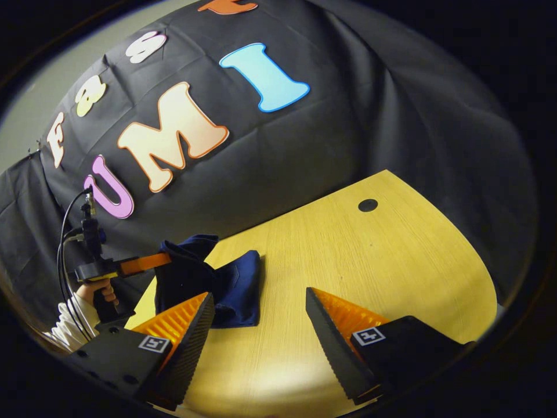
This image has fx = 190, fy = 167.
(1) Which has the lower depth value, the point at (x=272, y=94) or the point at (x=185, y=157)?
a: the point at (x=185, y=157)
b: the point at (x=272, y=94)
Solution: b
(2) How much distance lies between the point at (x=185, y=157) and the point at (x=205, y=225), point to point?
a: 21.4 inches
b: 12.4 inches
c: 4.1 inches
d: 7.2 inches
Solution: b
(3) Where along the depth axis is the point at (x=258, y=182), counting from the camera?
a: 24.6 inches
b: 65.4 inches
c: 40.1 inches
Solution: a
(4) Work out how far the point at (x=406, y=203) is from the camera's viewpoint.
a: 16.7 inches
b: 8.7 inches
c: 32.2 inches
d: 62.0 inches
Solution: a
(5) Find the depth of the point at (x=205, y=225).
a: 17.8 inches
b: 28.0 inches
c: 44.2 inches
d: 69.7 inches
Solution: b
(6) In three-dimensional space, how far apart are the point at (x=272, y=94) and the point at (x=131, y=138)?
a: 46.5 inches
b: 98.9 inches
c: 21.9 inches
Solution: c
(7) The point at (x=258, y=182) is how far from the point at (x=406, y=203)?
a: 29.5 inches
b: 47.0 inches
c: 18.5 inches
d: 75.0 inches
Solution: c
